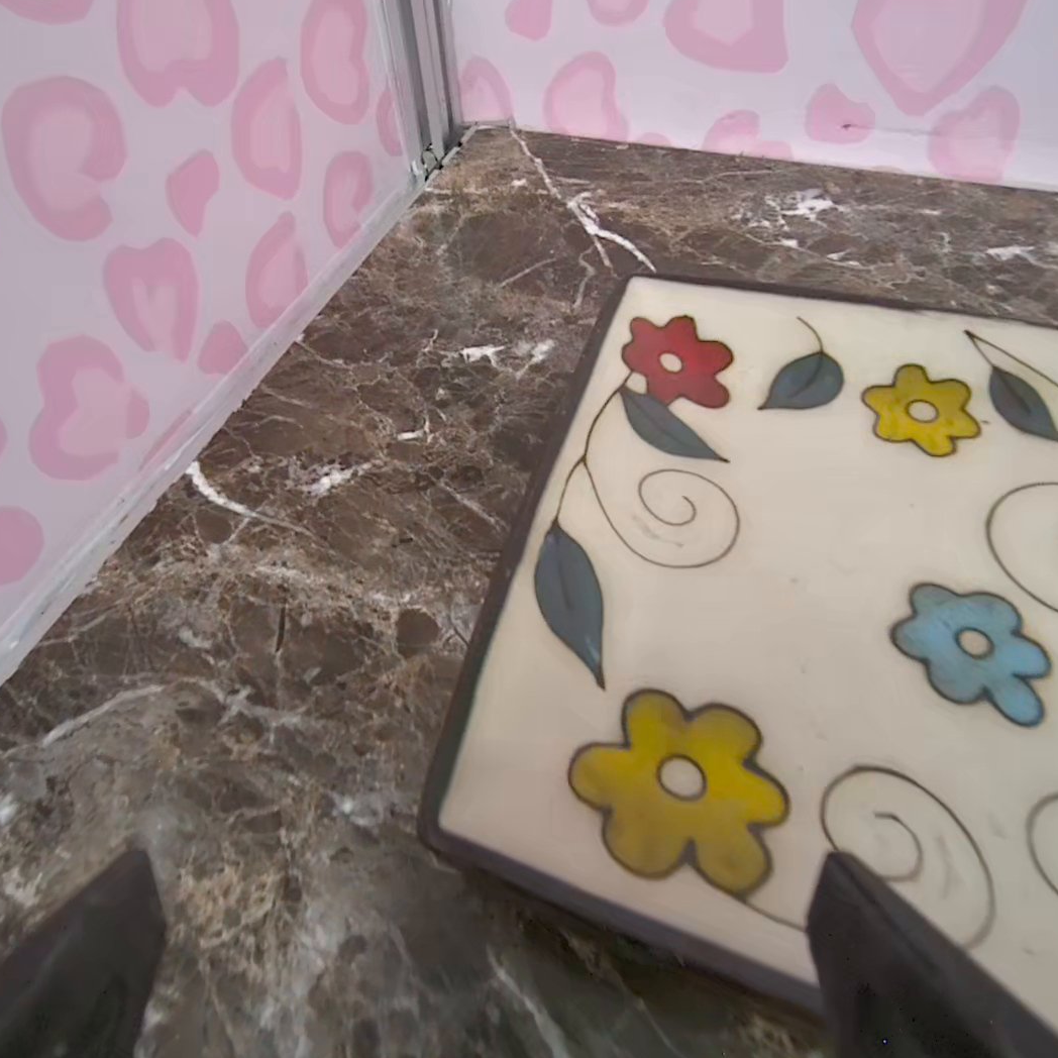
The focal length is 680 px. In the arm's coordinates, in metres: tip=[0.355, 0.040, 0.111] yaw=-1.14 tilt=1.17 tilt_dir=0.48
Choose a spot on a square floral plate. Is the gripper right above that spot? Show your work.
Square floral plate: at (964, 598)
Where the gripper would land: (511, 993)
Gap right in the image ≈ 0.128 m
Gap up in the image ≈ 0.078 m
Image right, in the arm's axes = (cos(yaw), sin(yaw)) = (cos(-1.14), sin(-1.14)) = (0.418, -0.909)
Image up, in the arm's axes = (-sin(yaw), cos(yaw)) = (0.909, 0.418)
Move = gap right · image right + gap up · image up = 0.128 · (0.418, -0.909) + 0.078 · (0.909, 0.418) = (0.124, -0.084) m
New position = tip + move = (0.355, 0.040) + (0.124, -0.084) = (0.479, -0.044) m
Distance to move = √(0.124² + (-0.084)²) = 0.150 m
Lined up (within 0.02 m)? 0.150 ≥ 0.02, so no
